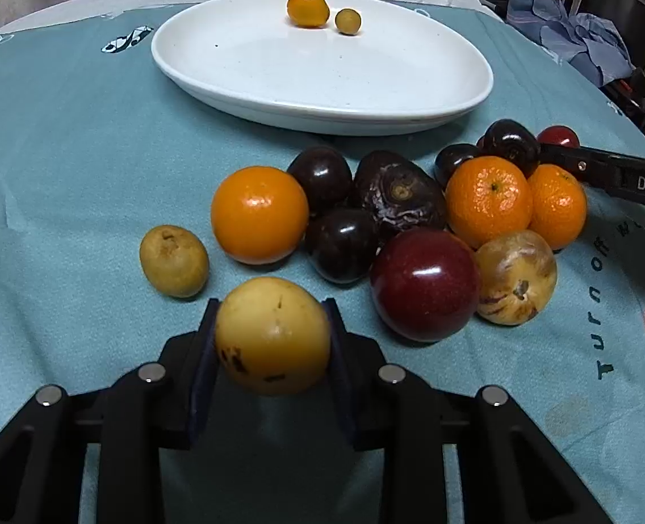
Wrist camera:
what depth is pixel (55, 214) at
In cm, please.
13.6 cm
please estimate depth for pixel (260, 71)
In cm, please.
21.9 cm
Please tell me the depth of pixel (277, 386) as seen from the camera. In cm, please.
9.3 cm
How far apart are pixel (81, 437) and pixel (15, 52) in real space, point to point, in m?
0.454 m
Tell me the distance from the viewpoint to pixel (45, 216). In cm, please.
13.4 cm
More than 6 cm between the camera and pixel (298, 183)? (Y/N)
Y
